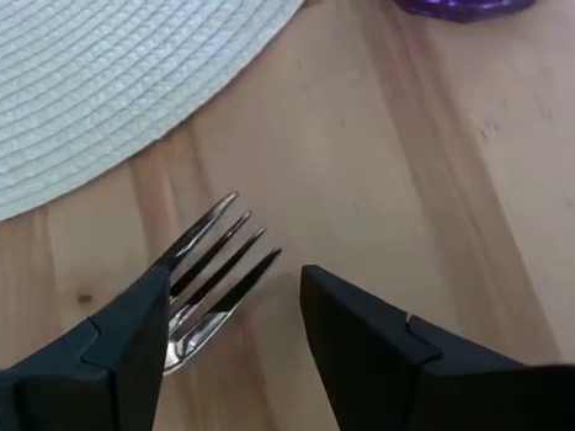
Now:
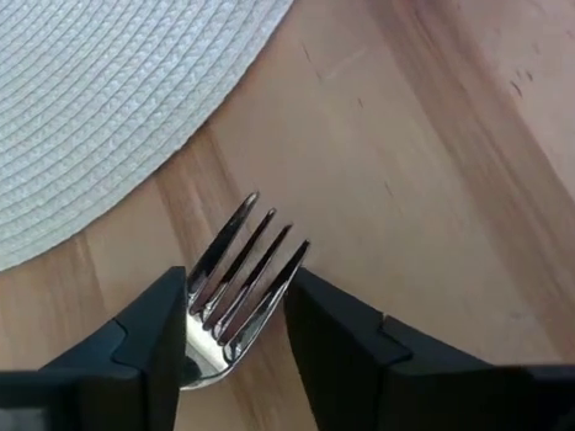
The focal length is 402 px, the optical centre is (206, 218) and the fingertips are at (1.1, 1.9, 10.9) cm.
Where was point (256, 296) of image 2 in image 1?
[216, 295]
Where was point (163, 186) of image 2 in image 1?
[136, 173]
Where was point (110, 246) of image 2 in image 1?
[70, 226]
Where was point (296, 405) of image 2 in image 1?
[240, 408]
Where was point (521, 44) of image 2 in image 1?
[492, 98]
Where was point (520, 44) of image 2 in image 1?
[491, 98]
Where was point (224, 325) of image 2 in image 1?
[179, 322]
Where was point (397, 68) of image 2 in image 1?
[380, 97]
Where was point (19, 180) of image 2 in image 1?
out of view
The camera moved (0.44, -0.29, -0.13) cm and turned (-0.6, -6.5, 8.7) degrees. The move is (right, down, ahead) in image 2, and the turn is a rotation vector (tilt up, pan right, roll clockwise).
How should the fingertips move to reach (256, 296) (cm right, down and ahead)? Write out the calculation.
Match in image 1: (216, 295)
Lens distortion: small
Corrected for the turn = (216, 295) rotated by (0.6, 6.5, -8.7) degrees = (273, 286)
Parallax in x = 273 - 256 = 17 px
Pixels from centre = 273 - 206 = 67 px
Depth = (focal length * move right - pixels from centre * move ahead) / parallax = (402 * 0.44 - 67 * (-0.13)) / 17 = (176.88 - (-8.71)) / 17 = 185.59 / 17 = 10.9 cm
Right of the camera = (x - centre x) * depth / focal length = (256 - 206) * 10.9 / 402 = 1.4 cm
Down from the camera = (y - centre y) * depth / focal length = (296 - 218) * 10.9 / 402 = 2.1 cm
Offset = (right, down, depth) - fingertips = (1.4, 2.1, 10.9) - (1.1, 1.9, 10.9) = (0.3, 0.2, 0.0) cm
Would closing now pinch that exact spot? yes
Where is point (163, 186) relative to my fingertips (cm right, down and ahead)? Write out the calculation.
Match in image 1: (136, 173)
Lens distortion: small
Corrected for the turn = (136, 173) rotated by (0.6, 6.5, -8.7) degrees = (176, 177)
Parallax in x = 176 - 163 = 13 px
Pixels from centre = 176 - 206 = -30 px
Depth = (focal length * move right - pixels from centre * move ahead) / parallax = (402 * 0.44 - (-30) * (-0.13)) / 13 = (176.88 - 3.9) / 13 = 172.98 / 13 = 13.3 cm
Right of the camera = (x - centre x) * depth / focal length = (163 - 206) * 13.3 / 402 = -1.4 cm
Down from the camera = (y - centre y) * depth / focal length = (186 - 218) * 13.3 / 402 = -1.1 cm
Offset = (right, down, depth) - fingertips = (-1.4, -1.1, 13.3) - (1.1, 1.9, 10.9) = (-2.5, -3.0, 2.4) cm
Would closing now pinch that exact spot? no
